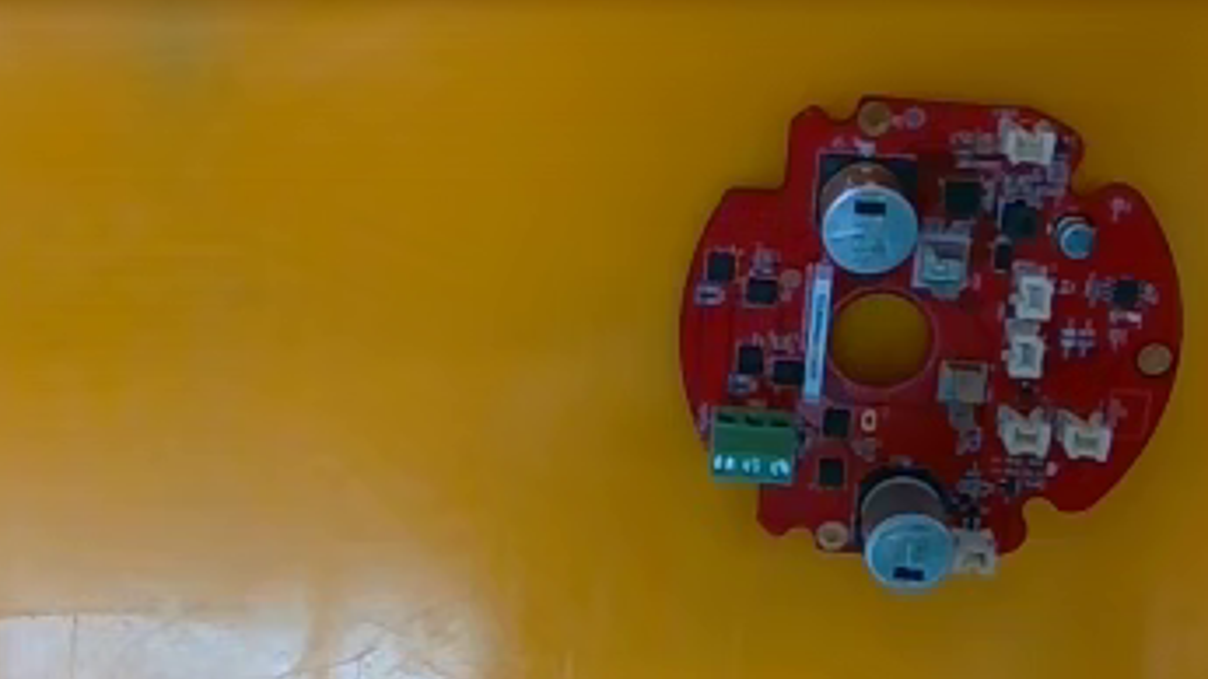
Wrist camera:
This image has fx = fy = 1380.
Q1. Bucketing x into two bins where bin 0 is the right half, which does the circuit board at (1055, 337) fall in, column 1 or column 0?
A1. column 0

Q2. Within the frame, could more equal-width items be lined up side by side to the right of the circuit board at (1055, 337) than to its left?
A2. no

